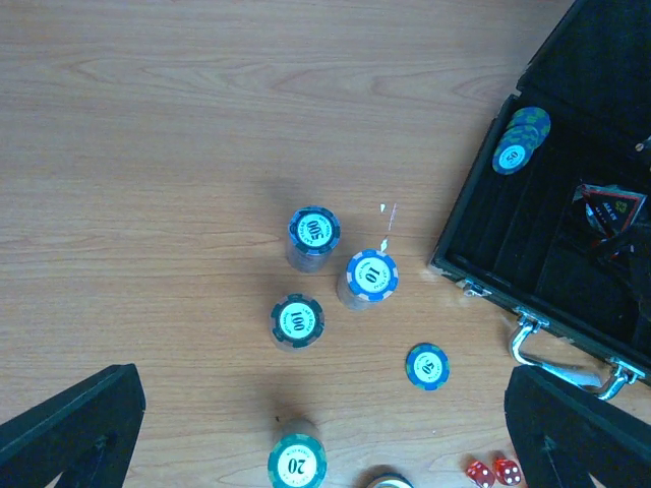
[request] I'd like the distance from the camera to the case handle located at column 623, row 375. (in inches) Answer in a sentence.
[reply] From the lens, the case handle located at column 623, row 375 is about 13.7 inches away.
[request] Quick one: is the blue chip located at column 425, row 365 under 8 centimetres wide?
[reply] yes
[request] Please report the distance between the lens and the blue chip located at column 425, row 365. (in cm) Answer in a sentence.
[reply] In camera coordinates, the blue chip located at column 425, row 365 has a depth of 35.5 centimetres.
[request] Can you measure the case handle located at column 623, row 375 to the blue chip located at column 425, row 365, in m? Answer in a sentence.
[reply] The distance separating the case handle located at column 623, row 375 and the blue chip located at column 425, row 365 is roughly 0.175 metres.
